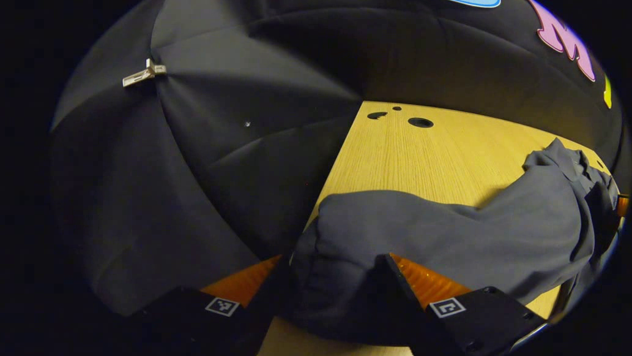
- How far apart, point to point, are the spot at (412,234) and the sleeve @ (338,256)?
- 6.8 cm
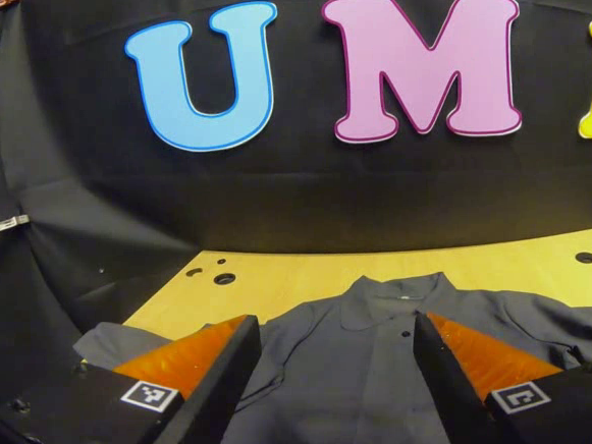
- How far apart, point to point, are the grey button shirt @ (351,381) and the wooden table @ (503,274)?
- 42.2 cm
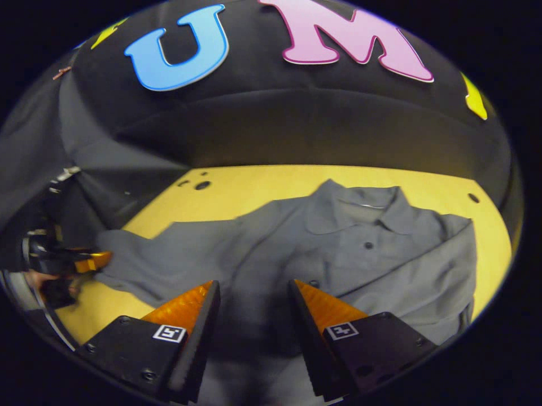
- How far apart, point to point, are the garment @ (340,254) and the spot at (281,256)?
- 9.1 cm
